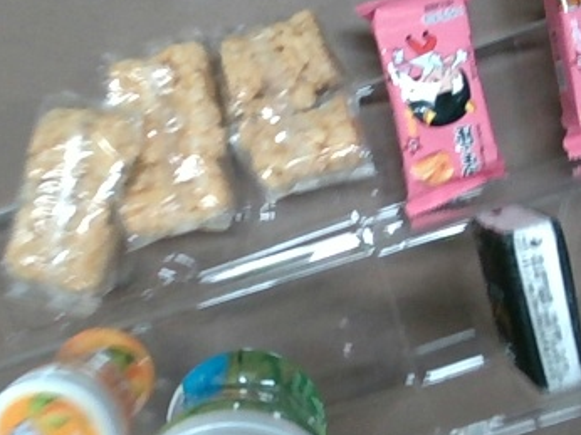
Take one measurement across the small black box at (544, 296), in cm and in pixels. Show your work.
Actual size ≈ 4.0 cm
Edge pixels: (490, 307), (574, 290)
Size in the image = sqrt((574 - 490)^2 + (307 - 290)^2) = 86 px
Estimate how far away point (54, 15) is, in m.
0.400
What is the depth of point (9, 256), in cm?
36.9
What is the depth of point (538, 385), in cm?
28.3
